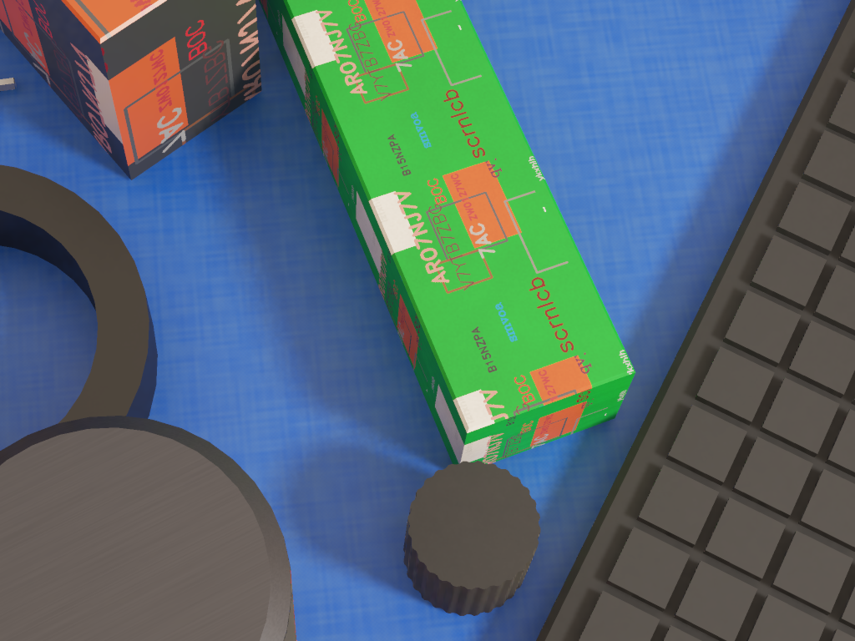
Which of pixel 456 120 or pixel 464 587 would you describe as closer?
pixel 464 587

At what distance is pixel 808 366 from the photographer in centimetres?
46.4

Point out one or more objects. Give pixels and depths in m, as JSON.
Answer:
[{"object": "cap", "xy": [470, 537], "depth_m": 0.428}]

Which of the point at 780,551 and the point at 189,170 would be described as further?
the point at 189,170

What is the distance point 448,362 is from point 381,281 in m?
0.049

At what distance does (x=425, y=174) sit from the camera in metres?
0.458

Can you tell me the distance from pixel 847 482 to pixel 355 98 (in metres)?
0.166

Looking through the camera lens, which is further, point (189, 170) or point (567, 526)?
point (189, 170)

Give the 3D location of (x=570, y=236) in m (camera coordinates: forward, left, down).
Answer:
(0.454, -0.038, -0.022)

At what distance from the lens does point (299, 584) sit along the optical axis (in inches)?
17.74

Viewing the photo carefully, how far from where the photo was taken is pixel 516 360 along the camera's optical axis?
0.439 metres

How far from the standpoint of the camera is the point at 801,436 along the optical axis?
456 millimetres

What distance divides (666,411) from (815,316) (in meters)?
0.051

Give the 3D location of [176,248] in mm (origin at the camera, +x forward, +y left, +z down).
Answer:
(486, 71, -20)

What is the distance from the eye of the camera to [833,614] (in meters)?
0.440

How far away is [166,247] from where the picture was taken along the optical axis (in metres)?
0.486

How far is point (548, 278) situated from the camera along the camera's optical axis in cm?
44.8

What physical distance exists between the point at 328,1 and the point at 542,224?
0.089 metres
